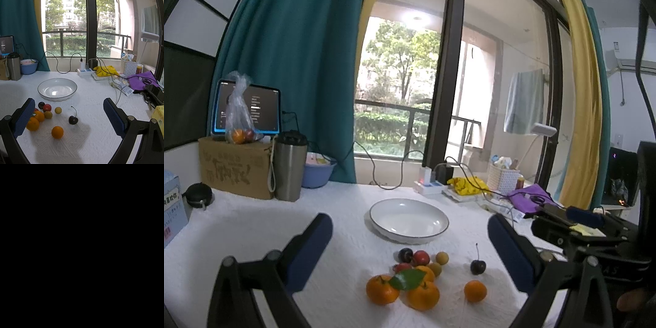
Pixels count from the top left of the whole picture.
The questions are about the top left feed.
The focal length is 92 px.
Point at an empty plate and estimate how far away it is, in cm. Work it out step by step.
Position in the image: (43, 90)
Opposite edges: (37, 90), (77, 88)
Apparent size = sqrt((77 - 37)^2 + (90 - 88)^2) = 40 px
True size: about 17.0 cm
Distance from the camera = focal length * true size / apparent size = 92 * 17.0 / 40 = 39.1 cm
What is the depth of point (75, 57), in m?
2.084
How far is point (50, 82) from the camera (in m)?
0.459
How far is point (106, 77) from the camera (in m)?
0.500
